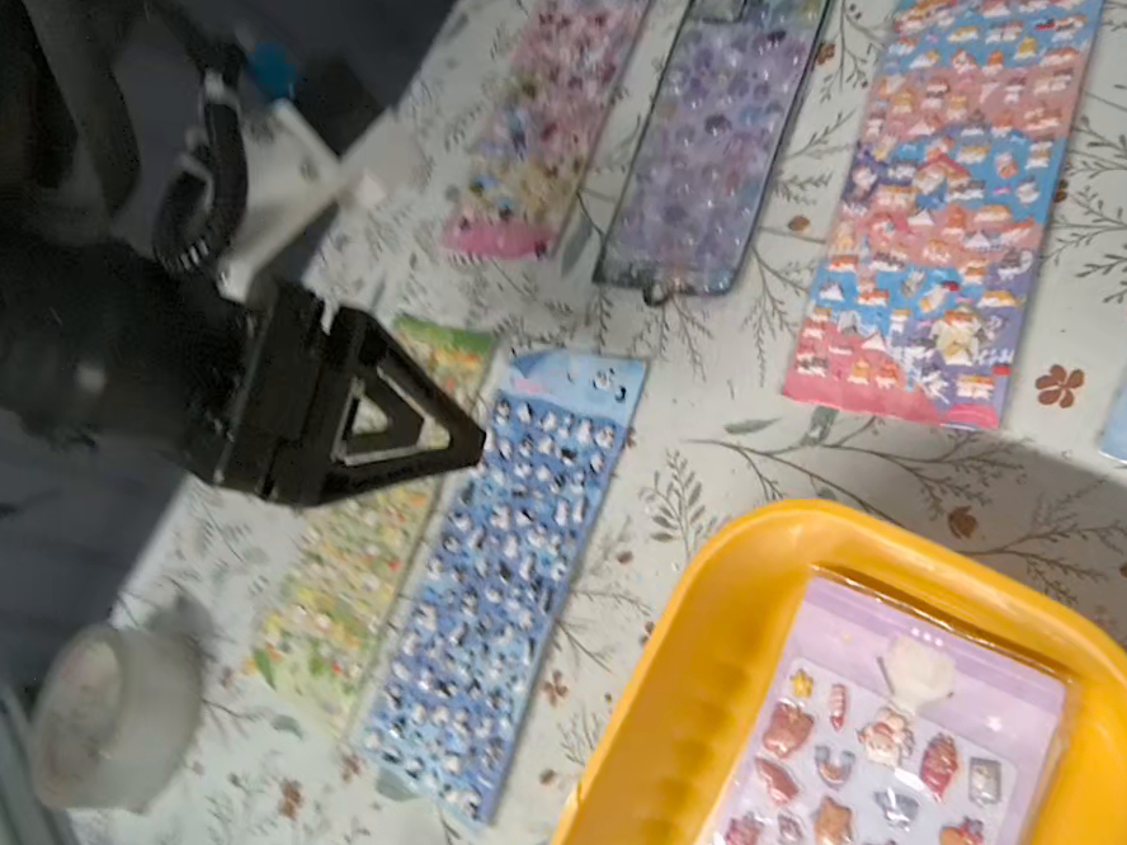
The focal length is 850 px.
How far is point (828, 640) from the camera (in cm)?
31.4
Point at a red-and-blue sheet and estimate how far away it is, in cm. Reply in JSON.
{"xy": [944, 178], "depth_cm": 37.8}
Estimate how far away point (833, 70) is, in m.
0.43
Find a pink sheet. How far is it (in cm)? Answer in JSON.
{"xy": [561, 85], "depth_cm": 53.9}
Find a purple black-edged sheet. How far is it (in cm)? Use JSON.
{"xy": [721, 126], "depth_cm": 45.6}
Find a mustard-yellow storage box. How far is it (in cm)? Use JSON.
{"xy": [1123, 799], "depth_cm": 25.5}
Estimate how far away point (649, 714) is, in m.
0.31
